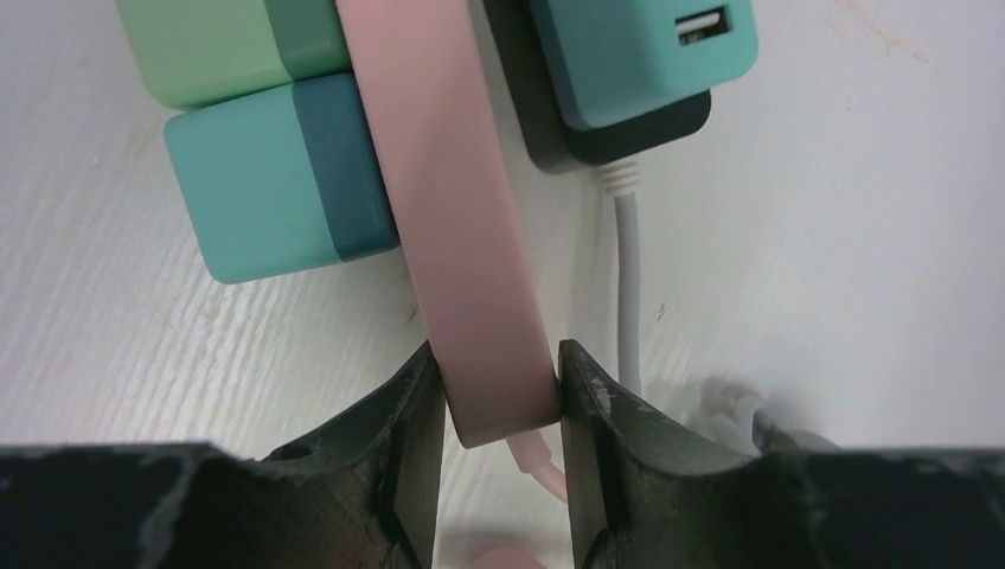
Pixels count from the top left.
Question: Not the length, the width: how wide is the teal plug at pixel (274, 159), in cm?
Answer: I'd estimate 4.5 cm.

